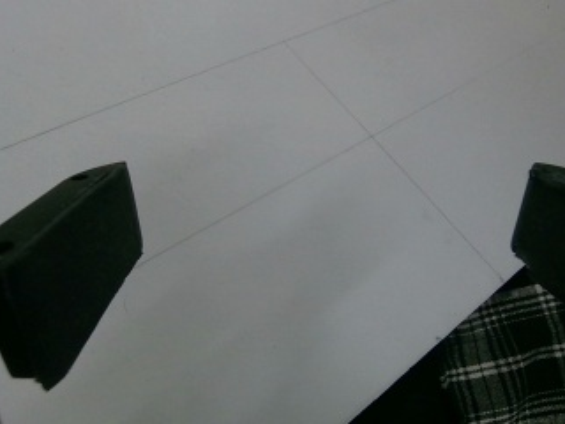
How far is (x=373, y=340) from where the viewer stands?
17.3 centimetres

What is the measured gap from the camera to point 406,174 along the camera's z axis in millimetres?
217

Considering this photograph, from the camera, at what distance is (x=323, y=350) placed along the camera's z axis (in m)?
0.17

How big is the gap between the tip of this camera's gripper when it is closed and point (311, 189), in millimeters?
100

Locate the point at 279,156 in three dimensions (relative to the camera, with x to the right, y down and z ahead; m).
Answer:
(-0.001, -0.031, 0.215)

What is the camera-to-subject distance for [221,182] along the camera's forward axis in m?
0.20

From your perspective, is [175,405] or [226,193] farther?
[226,193]

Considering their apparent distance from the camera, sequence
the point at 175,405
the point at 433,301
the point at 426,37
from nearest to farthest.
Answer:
1. the point at 175,405
2. the point at 433,301
3. the point at 426,37

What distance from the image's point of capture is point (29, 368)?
0.202 feet

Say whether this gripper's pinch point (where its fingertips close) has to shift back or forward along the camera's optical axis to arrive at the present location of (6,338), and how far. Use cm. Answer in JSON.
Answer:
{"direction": "back", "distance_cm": 4.8}

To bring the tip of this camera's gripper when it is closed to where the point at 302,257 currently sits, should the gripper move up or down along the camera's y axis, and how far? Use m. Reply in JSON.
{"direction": "down", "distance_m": 0.027}

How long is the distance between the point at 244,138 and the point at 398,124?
0.10m

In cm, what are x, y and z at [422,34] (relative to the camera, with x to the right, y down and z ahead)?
(10.4, -13.1, 27.6)

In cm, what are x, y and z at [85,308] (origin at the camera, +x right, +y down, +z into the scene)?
(-3.6, 1.8, 7.2)

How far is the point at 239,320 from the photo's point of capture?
0.17 meters

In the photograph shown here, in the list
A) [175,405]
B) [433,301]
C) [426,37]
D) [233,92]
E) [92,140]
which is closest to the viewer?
[175,405]

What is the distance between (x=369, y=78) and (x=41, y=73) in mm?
197

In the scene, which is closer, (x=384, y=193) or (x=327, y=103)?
(x=384, y=193)

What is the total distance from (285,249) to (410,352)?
7.5cm

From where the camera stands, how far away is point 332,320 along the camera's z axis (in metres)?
0.17

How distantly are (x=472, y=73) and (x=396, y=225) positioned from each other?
0.462ft

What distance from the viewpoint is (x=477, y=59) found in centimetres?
26.9

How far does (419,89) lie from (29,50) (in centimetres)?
24.1

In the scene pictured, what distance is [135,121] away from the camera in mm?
217

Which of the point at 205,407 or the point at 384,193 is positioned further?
the point at 384,193

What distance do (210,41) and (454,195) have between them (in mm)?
181

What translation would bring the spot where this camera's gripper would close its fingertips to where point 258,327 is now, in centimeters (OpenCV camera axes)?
(-2.1, 5.6, 6.4)
